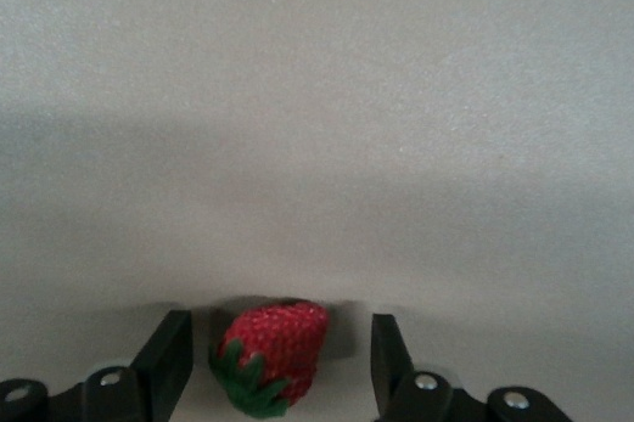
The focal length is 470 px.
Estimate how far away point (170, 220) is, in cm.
15.4
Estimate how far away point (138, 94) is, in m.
0.150
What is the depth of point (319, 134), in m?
0.157
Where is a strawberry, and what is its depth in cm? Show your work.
Location: (264, 360)
Edge pixels: (233, 404), (311, 302)
Size in pixels = sqrt((311 - 233)**2 + (404 - 302)**2) = 128 px
True size ~ 3.8 cm
Distance = focal length * true size / size in pixels = 470 * 3.8 / 128 = 14.0 cm
